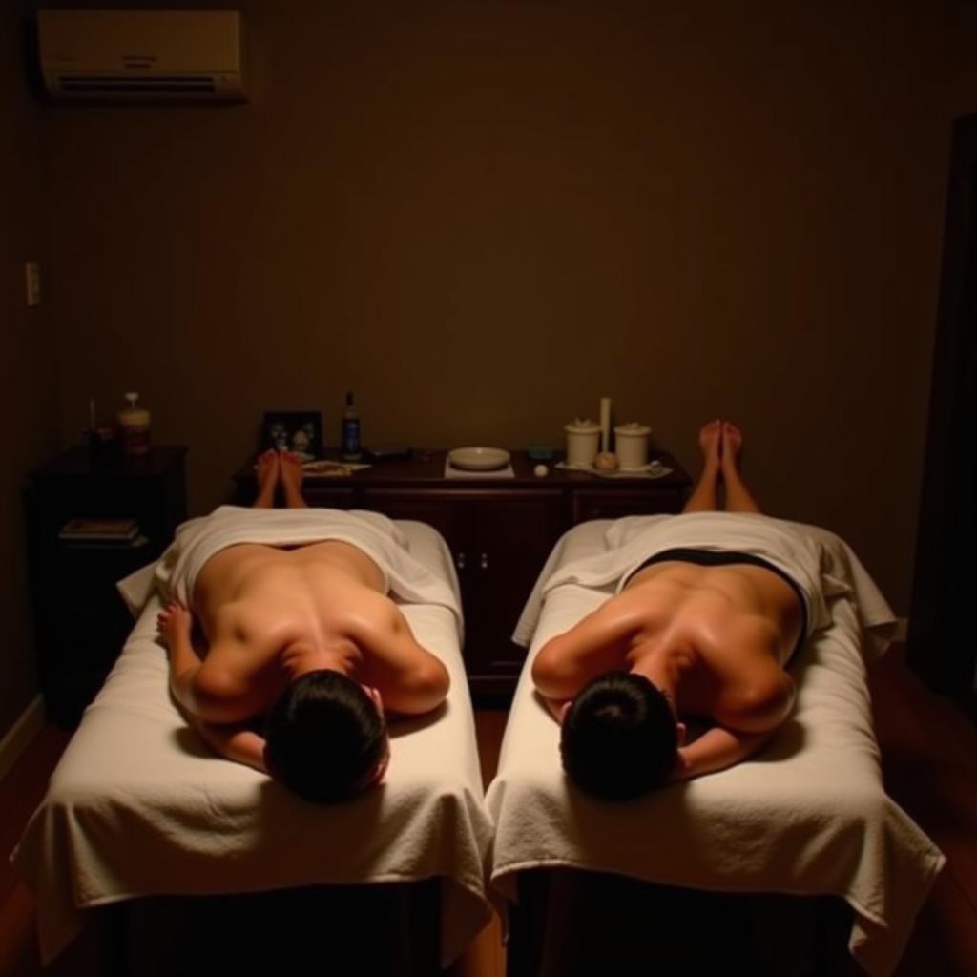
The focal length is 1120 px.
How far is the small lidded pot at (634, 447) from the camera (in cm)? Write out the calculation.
Opposite edges: (632, 422), (632, 472)
Actual span ≈ 15.1 cm
Apparent span = 472 − 422 = 50 px
Distance = focal length × actual span ÷ apparent span = 1120 × 15.1 ÷ 50 = 338.2 cm
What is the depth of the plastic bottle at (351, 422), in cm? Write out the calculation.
Opposite edges: (351, 392), (351, 461)
Actual span ≈ 21.3 cm
Apparent span = 461 − 392 = 69 px
Distance = focal length × actual span ÷ apparent span = 1120 × 21.3 ÷ 69 = 345.7 cm
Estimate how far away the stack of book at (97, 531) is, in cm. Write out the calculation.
Opposite edges: (58, 535), (146, 538)
Actual span ≈ 24.7 cm
Apparent span = √((146 − 58)² + (538 − 535)²) = 88 px
Distance = focal length × actual span ÷ apparent span = 1120 × 24.7 ÷ 88 = 314.4 cm
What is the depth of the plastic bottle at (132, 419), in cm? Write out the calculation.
Opposite edges: (134, 391), (134, 455)
Actual span ≈ 18.7 cm
Apparent span = 455 − 391 = 64 px
Distance = focal length × actual span ÷ apparent span = 1120 × 18.7 ÷ 64 = 327.2 cm
